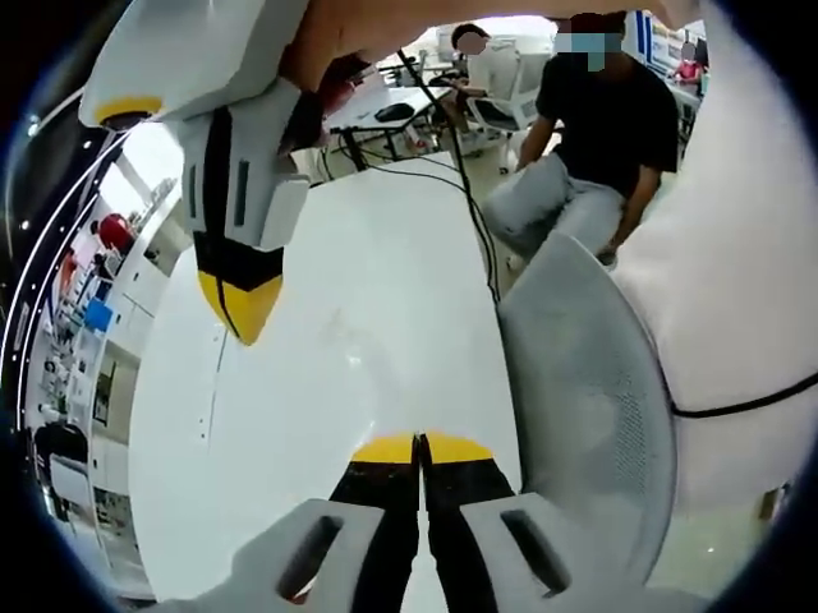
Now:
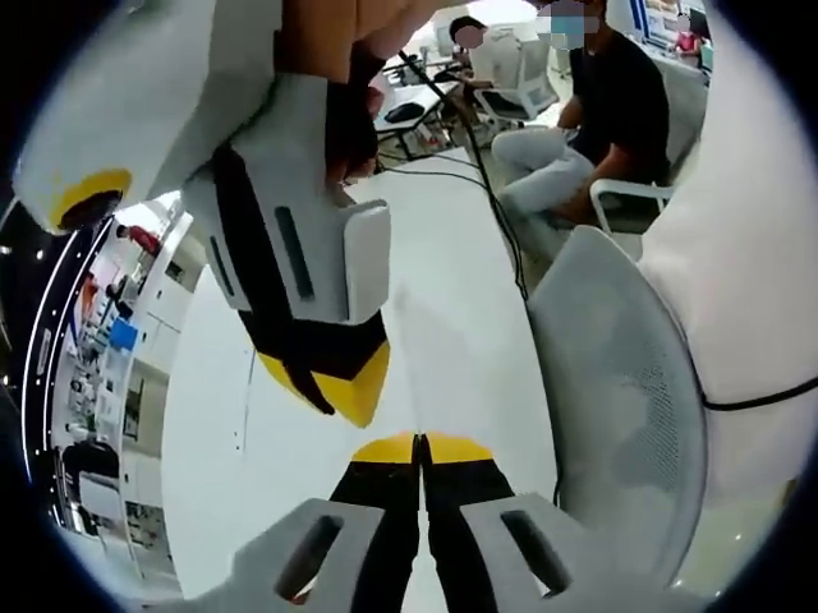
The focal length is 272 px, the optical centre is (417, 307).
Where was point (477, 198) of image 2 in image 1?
[456, 202]
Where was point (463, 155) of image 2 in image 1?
[447, 159]
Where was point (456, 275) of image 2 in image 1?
[430, 275]
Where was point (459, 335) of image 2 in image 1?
[428, 334]
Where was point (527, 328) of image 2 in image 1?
[496, 330]
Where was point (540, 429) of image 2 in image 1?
[505, 432]
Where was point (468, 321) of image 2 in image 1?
[438, 320]
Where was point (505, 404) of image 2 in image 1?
[471, 405]
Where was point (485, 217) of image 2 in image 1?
[462, 221]
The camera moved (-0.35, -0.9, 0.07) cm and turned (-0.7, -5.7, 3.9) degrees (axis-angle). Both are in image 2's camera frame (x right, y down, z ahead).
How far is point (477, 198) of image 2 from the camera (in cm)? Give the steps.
Same point in image 1: (456, 202)
Lens distortion: too large to triangulate
Estimated depth: about 52.0 cm
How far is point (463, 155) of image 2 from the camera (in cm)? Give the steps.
Same point in image 1: (447, 159)
Lens distortion: too large to triangulate
Estimated depth: about 61.6 cm
